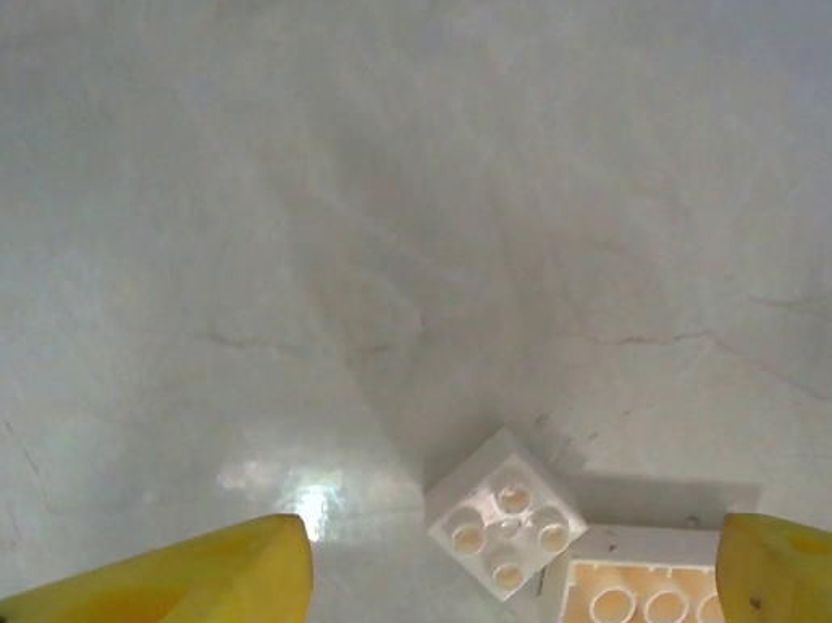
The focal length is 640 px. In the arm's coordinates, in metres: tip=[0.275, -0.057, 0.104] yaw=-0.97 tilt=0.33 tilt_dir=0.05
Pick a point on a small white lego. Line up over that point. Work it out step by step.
Small white lego: at (506, 512)
Going straight down, the gripper lands at: (454, 384)
Error right in the image ≈ 0.010 m
Error up in the image ≈ -0.028 m
Image right, in the arm's axes = (cos(yaw), sin(yaw)) = (cos(-0.97), sin(-0.97)) = (0.565, -0.825)
Image up, in the arm's axes = (-sin(yaw), cos(yaw)) = (0.825, 0.565)
Move = error right · image right + error up · image up = 0.010 · (0.565, -0.825) + (-0.028) · (0.825, 0.565) = (-0.017, -0.024) m
New position = tip + move = (0.275, -0.057) + (-0.017, -0.024) = (0.258, -0.081) m
Length of the move = √((-0.017)² + (-0.024)²) = 0.029 m
Lined up before the move (within 0.02 m)? 0.029 ≥ 0.02, so no
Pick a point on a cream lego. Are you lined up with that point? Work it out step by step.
Cream lego: at (647, 610)
Going straight down, the gripper lands at: (454, 384)
Error right in the image ≈ 0.050 m
Error up in the image ≈ -0.062 m
Image right, in the arm's axes = (cos(yaw), sin(yaw)) = (cos(-0.97), sin(-0.97)) = (0.565, -0.825)
Image up, in the arm's axes = (-sin(yaw), cos(yaw)) = (0.825, 0.565)
Move = error right · image right + error up · image up = 0.050 · (0.565, -0.825) + (-0.062) · (0.825, 0.565) = (-0.023, -0.076) m
New position = tip + move = (0.275, -0.057) + (-0.023, -0.076) = (0.252, -0.133) m
Length of the move = √((-0.023)² + (-0.076)²) = 0.079 m
Lined up (within 0.02 m)? 0.079 ≥ 0.02, so no
